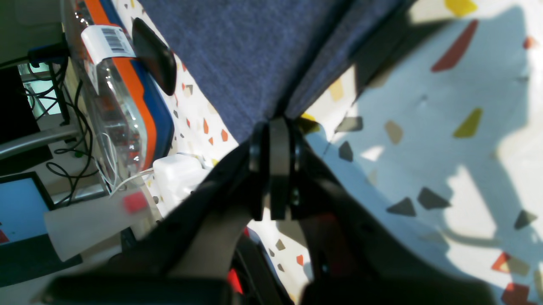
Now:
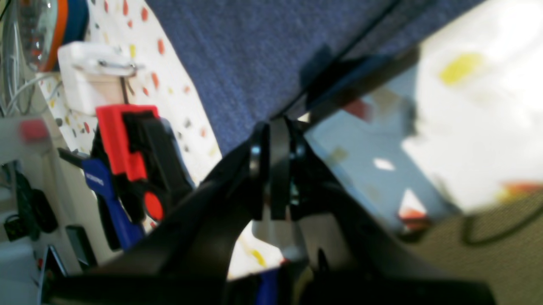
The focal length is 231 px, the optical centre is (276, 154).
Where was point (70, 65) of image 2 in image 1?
[156, 177]
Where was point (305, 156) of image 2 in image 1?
on the gripper
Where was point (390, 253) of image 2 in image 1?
on the gripper
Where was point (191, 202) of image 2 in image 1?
on the gripper
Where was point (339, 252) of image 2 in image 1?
on the gripper
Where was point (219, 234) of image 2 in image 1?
on the gripper
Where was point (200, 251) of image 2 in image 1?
on the gripper
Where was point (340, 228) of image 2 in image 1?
on the gripper
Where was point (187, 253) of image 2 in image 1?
on the gripper
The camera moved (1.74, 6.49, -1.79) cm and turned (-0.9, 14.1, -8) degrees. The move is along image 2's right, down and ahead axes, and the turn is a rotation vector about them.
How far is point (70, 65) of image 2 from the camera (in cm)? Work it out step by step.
In image 1: (156, 177)
Lens distortion: small
Without the rotation = (156, 177) rotated by (0.9, -14.1, 8) degrees = (69, 153)
Parallax in y = 153 - 65 = 88 px
Pixels from centre = 153 - 154 = -1 px
Depth = (focal length * move down - pixels from centre * move ahead) / parallax = (231 * 6.49 - (-1) * (-1.79)) / 88 = (1499.19 - 1.79) / 88 = 1497.4 / 88 = 17.0 cm
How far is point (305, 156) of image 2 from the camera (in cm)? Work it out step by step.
In image 1: it moves with the camera, so can't triangulate
Depth by eye ≈ 9.1 cm
